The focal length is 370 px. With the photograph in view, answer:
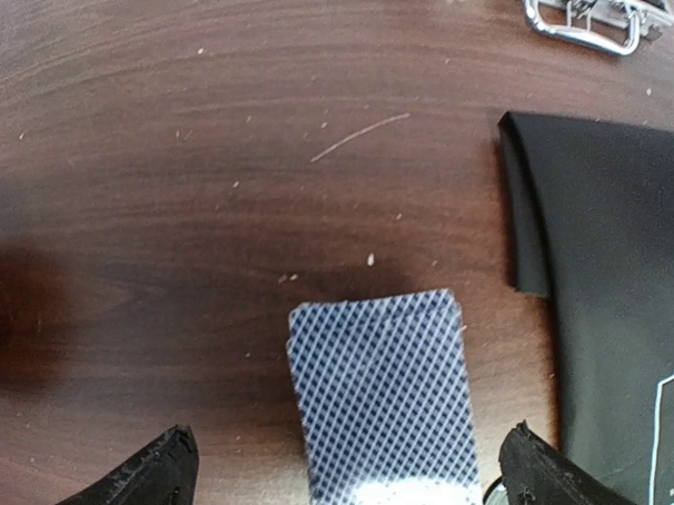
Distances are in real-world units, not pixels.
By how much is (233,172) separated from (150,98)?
72mm

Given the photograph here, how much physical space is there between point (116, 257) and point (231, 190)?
66 millimetres

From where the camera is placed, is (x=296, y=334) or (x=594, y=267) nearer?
(x=296, y=334)

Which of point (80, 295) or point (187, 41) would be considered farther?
point (187, 41)

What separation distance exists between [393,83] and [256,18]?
0.093 metres

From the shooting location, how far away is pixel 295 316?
130 millimetres

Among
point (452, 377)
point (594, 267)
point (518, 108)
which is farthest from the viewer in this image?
point (518, 108)

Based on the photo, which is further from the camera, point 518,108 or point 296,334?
point 518,108

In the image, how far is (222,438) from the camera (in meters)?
0.146

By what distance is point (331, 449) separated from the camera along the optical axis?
11.8 cm

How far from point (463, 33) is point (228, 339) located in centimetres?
21.3

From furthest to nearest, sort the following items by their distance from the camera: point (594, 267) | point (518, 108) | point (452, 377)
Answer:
point (518, 108) → point (594, 267) → point (452, 377)

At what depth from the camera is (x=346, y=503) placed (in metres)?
0.114

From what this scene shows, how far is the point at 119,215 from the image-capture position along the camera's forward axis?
0.164 m

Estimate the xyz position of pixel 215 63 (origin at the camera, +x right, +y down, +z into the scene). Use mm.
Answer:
(-68, -104, 182)

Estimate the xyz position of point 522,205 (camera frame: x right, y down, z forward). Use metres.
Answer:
(0.086, -0.022, 0.159)

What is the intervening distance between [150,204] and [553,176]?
0.194 metres

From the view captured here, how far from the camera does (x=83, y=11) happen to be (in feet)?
0.637

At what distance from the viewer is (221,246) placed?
16.3cm

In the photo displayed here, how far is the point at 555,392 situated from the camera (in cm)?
15.3

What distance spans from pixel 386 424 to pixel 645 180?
203 mm

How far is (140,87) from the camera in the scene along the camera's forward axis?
179mm

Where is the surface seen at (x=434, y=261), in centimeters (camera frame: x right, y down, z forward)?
(4.4, 0.4, 16.4)
